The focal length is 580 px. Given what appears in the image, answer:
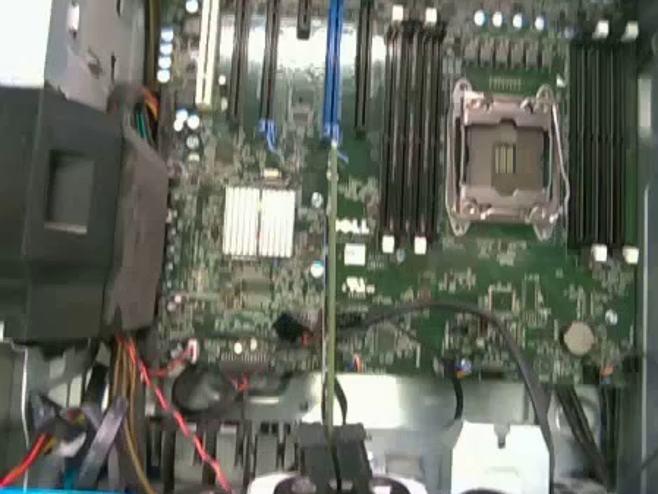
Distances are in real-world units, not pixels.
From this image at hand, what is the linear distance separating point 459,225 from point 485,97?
0.089 meters

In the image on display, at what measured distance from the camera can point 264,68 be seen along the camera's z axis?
38.1cm

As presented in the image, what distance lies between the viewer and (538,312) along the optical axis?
1.247ft

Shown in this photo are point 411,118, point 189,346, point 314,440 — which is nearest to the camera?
point 314,440

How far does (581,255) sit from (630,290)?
41mm

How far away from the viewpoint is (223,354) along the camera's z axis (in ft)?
1.185

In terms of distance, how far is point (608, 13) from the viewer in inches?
15.65

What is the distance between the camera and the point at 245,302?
1.196 feet

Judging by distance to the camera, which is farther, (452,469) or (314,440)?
(452,469)

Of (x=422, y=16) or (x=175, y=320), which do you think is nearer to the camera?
(x=175, y=320)

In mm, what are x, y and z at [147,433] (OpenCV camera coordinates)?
(-112, 115, 354)

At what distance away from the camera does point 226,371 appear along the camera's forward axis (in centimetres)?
36.1

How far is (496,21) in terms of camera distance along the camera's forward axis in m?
0.391

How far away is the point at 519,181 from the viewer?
39.4cm

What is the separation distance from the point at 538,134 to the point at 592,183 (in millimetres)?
48

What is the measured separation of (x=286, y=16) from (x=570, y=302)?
266mm

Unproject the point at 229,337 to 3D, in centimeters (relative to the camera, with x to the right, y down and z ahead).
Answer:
(-6.3, 5.7, 36.2)

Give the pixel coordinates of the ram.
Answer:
(331,293)
